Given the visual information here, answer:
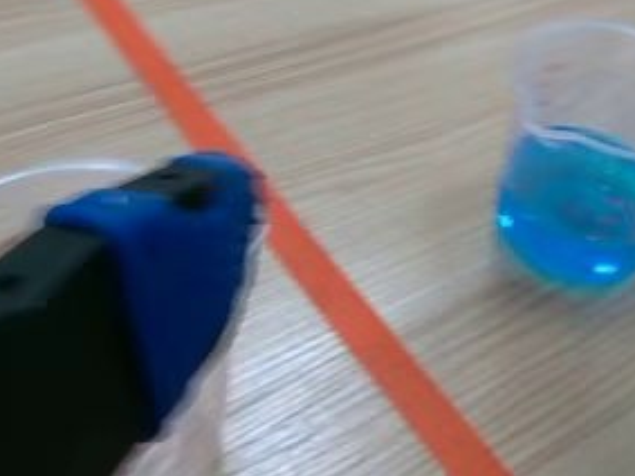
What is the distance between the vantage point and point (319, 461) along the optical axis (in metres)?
0.31

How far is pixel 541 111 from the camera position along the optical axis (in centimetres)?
35.9

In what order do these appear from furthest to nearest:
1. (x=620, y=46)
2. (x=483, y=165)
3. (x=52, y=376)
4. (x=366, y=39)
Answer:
(x=366, y=39)
(x=483, y=165)
(x=620, y=46)
(x=52, y=376)

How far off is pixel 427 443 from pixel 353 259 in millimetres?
93

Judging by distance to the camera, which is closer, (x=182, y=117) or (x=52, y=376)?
(x=52, y=376)

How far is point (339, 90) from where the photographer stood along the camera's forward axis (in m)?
0.47

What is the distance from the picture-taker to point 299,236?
38.9 cm

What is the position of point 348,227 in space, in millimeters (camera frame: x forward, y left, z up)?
(395, -15, 5)

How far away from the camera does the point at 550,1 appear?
55.5 cm

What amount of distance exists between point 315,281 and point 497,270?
80 mm

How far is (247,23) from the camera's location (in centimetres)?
50.6

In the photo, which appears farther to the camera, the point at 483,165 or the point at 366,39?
the point at 366,39

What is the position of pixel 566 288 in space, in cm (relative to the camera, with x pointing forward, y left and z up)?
(37.7, -10.9, -2.2)

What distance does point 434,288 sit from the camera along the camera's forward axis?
0.37m

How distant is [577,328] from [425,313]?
6.5 centimetres

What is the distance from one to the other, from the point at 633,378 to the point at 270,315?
5.83 inches

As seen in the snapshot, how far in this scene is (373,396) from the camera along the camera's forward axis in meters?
0.33

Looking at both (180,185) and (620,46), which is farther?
(620,46)

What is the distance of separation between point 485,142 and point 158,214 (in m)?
0.36

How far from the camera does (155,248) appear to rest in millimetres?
101

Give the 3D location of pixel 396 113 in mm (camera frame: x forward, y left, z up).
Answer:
(457, -41, 65)

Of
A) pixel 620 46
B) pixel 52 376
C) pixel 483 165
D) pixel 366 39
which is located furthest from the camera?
pixel 366 39
